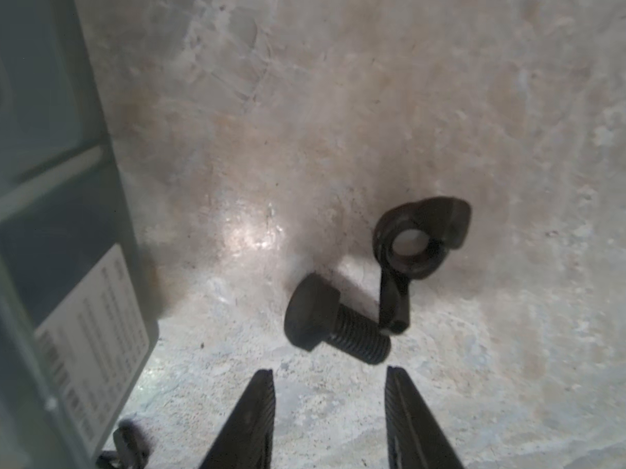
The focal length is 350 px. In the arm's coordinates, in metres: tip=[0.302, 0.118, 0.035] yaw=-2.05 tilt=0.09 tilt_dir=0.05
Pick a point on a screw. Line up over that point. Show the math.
Screw: at (333, 330)
Spot straight below the gripper: (336, 344)
Gap right in the picture ≈ -0.001 m
Gap up in the picture ≈ 0.007 m
Picture right, in the arm's axes = (cos(yaw), sin(yaw)) = (cos(-2.05), sin(-2.05)) = (-0.461, -0.887)
Picture up, in the arm's axes = (-sin(yaw), cos(yaw)) = (0.887, -0.461)
Move = gap right × picture right + gap up × picture up = -0.001 × (-0.461, -0.887) + 0.007 × (0.887, -0.461) = (0.007, -0.002) m
Goal = tip + move = (0.302, 0.118) + (0.007, -0.002) = (0.309, 0.116) m
Length of the move = √(0.007² + (-0.002)²) = 0.007 m
Lined up to begin with (within 0.02 m)? 0.007 < 0.02, so yes
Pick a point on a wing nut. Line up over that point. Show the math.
Wing nut: at (413, 250)
Spot straight below the gripper: (336, 344)
Gap right in the picture ≈ 0.022 m
Gap up in the picture ≈ 0.027 m
Picture right, in the arm's axes = (cos(yaw), sin(yaw)) = (cos(-2.05), sin(-2.05)) = (-0.461, -0.887)
Picture up, in the arm's axes = (-sin(yaw), cos(yaw)) = (0.887, -0.461)
Move = gap right × picture right + gap up × picture up = 0.022 × (-0.461, -0.887) + 0.027 × (0.887, -0.461) = (0.014, -0.032) m
Goal = tip + move = (0.302, 0.118) + (0.014, -0.032) = (0.316, 0.086) m
Length of the move = √(0.014² + (-0.032)²) = 0.035 m
Lined up to begin with (within 0.02 m)? 0.035 ≥ 0.02, so no
